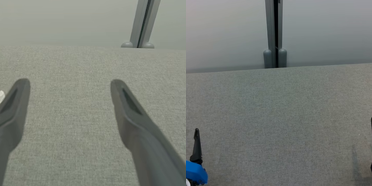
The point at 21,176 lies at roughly 18.9cm from the camera.
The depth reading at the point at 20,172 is 19.1cm.
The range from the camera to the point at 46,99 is 26.6cm.
